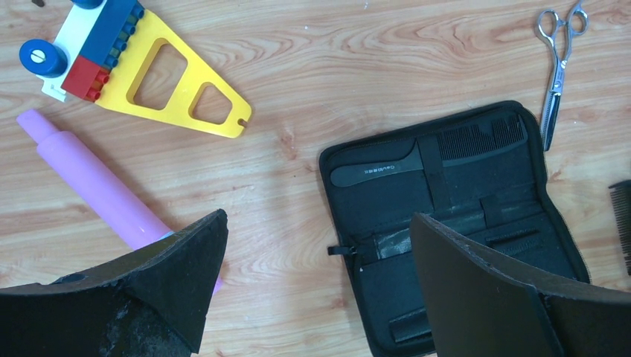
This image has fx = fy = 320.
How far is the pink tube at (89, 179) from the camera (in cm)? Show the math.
True size ≈ 3.2 cm
Opposite edges: (77, 192), (104, 165)
Size in the image = √((104 - 77)² + (192 - 165)²) = 38 px
Depth = focal length · true size / size in the image = 320 · 3.2 / 38 = 26.9 cm
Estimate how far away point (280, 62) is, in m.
0.317
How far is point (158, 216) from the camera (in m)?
0.314
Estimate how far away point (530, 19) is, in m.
0.331
